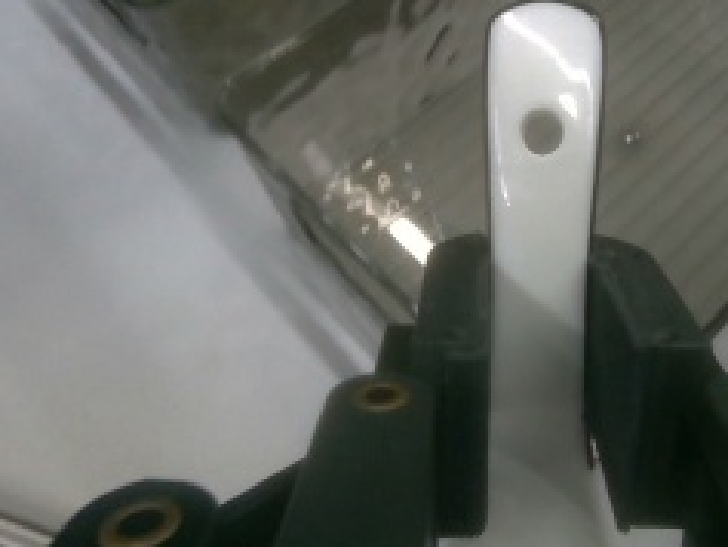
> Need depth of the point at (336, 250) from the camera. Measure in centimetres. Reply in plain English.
Relative to the camera, the point at (336, 250) sits at a depth of 23.2 centimetres.
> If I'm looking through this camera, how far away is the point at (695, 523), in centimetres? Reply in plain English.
The point at (695, 523) appears at a camera distance of 6.7 centimetres.
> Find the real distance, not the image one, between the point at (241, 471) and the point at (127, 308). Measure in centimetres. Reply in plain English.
Taking depth into account, the point at (241, 471) and the point at (127, 308) are 8.0 centimetres apart.
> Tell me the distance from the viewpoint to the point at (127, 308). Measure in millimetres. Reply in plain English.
The camera sees the point at (127, 308) at a depth of 273 millimetres.
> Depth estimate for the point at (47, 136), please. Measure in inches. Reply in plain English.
Along the camera's viewing axis, the point at (47, 136) is 12.4 inches out.
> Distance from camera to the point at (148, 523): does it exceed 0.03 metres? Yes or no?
yes
